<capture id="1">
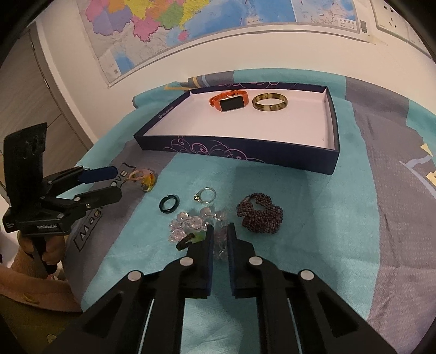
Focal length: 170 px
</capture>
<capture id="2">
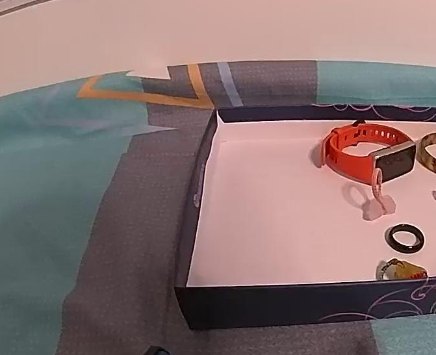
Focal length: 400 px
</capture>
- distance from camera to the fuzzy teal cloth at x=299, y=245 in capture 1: 4 in
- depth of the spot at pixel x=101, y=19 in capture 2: 15 in
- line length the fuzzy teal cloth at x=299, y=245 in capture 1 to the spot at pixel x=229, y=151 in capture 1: 5 in
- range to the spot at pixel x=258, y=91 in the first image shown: 11 in
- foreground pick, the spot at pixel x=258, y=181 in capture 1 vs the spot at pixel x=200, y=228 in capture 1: the spot at pixel x=200, y=228 in capture 1
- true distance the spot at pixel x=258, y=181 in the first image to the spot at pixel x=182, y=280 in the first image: 5 in
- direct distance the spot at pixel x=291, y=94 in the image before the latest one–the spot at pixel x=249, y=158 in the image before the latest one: 7 in
